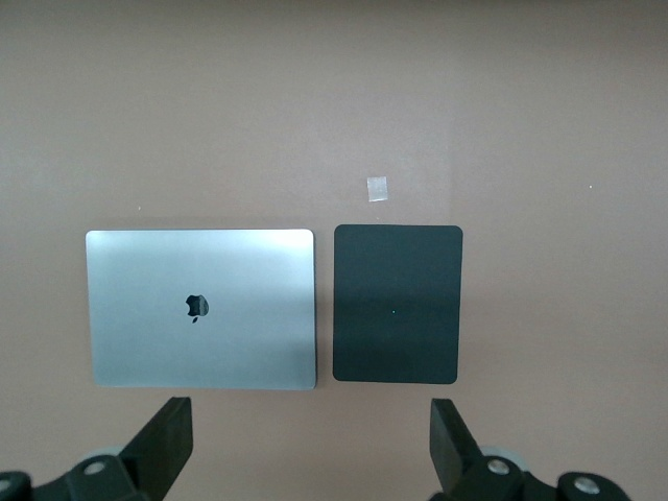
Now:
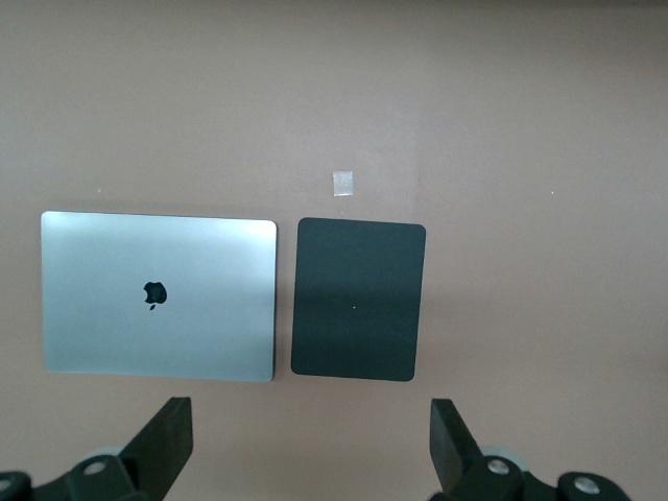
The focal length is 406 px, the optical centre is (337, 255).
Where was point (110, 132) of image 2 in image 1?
[147, 151]
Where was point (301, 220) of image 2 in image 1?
[337, 227]
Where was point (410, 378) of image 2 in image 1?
[453, 380]
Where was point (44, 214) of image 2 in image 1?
[88, 234]
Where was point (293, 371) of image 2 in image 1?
[336, 377]
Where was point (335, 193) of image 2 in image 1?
[370, 199]
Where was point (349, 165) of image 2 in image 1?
[382, 170]
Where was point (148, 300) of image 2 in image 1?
[191, 313]
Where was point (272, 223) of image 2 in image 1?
[309, 232]
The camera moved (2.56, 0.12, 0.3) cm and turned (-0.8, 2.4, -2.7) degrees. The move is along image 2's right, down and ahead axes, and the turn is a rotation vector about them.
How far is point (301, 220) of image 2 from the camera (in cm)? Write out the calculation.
Match in image 1: (337, 227)
Lens distortion: small
Without the rotation = (337, 227) rotated by (0.8, -2.4, 2.7) degrees = (321, 221)
Disparity in x = 321 - 301 = 20 px
Pixels from centre = 321 - 337 = -16 px
Depth = (focal length * move right - pixels from centre * move ahead) / disparity = (406 * 2.56 - (-16) * 0.3) / 20 = (1039.36 - (-4.8)) / 20 = 1044.16 / 20 = 52.2 cm
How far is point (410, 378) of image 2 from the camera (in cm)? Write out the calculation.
Match in image 1: (453, 380)
Lens distortion: small
Without the rotation = (453, 380) rotated by (0.8, -2.4, 2.7) degrees = (429, 377)
Disparity in x = 429 - 410 = 19 px
Pixels from centre = 429 - 337 = 92 px
Depth = (focal length * move right - pixels from centre * move ahead) / disparity = (406 * 2.56 - 92 * 0.3) / 19 = (1039.36 - 27.6) / 19 = 1011.76 / 19 = 53.3 cm
